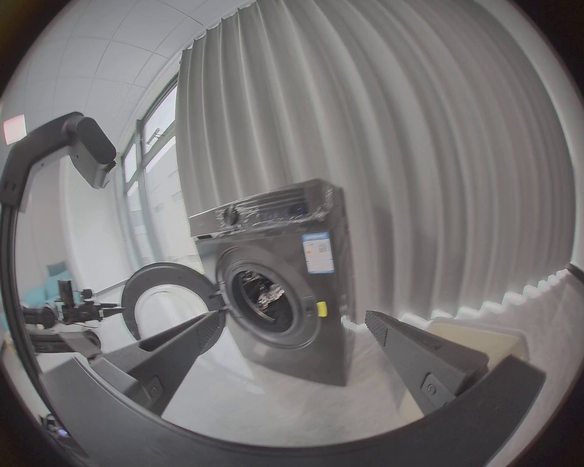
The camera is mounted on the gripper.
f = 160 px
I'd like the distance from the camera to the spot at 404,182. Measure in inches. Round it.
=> 26
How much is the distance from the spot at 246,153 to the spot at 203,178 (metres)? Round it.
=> 0.40
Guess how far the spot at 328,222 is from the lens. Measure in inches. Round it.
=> 15
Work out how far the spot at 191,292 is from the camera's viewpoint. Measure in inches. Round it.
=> 21
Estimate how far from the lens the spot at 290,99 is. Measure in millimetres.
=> 713
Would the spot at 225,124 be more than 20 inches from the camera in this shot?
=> yep
